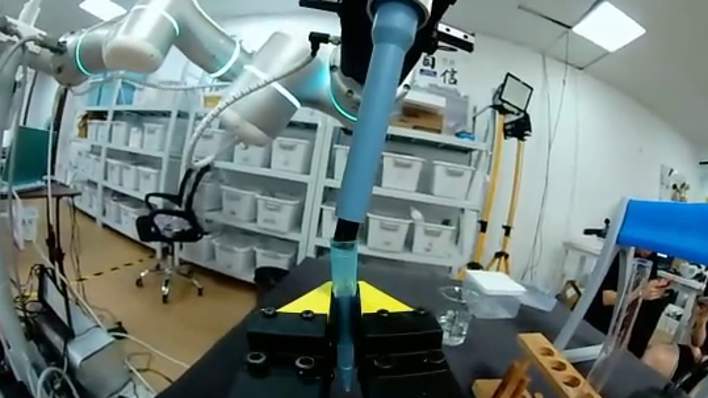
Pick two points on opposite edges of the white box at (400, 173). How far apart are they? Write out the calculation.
Real span: about 22.0 cm
Edge pixels: (399, 188), (403, 155)
Span in the image = sqrt((403 - 399)^2 + (188 - 155)^2) = 33 px
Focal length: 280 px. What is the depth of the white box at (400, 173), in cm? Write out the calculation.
Depth = focal length * real span / span in the image = 280 * 22.0 / 33 = 186.7 cm
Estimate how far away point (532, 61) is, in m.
2.183
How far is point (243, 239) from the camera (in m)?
2.140
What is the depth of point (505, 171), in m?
2.173
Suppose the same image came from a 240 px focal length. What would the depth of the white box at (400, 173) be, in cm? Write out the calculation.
Depth = focal length * real span / span in the image = 240 * 22.0 / 33 = 160.0 cm
